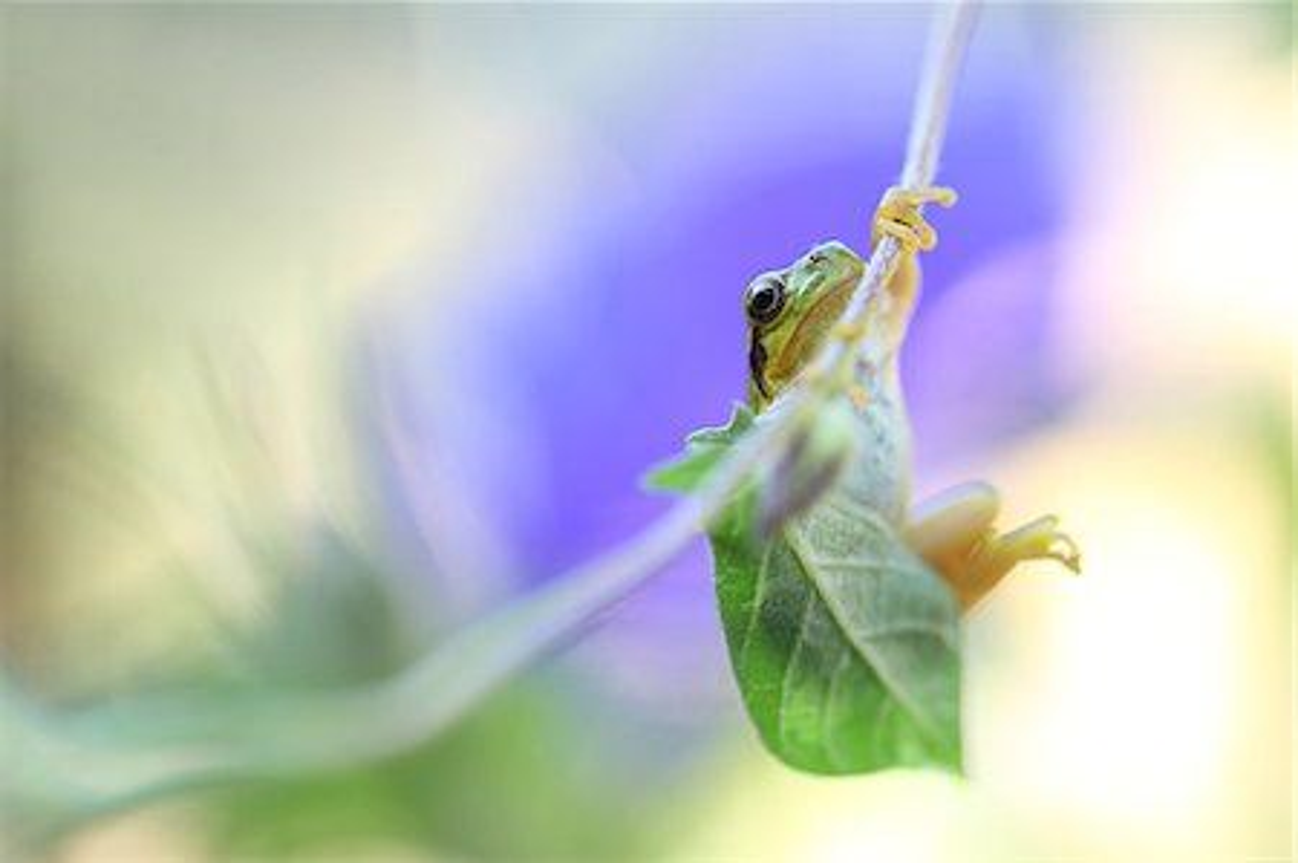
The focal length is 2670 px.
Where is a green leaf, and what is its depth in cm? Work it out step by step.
Pixel: (840, 642)
Edges: (745, 497), (947, 769)
Size in pixels = √((947 − 745)² + (769 − 497)²) = 339 px
True size ≈ 2.4 cm
Distance from the camera = focal length × true size ÷ size in pixels = 2670 × 2.4 ÷ 339 = 18.9 cm
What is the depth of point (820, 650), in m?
0.192
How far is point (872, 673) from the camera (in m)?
0.189
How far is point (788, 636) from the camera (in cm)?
19.3
